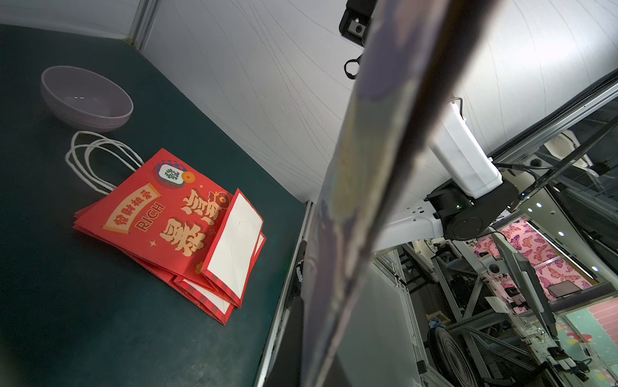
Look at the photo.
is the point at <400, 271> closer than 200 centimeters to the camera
Yes
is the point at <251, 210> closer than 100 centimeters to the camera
Yes
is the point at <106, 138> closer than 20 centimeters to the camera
No
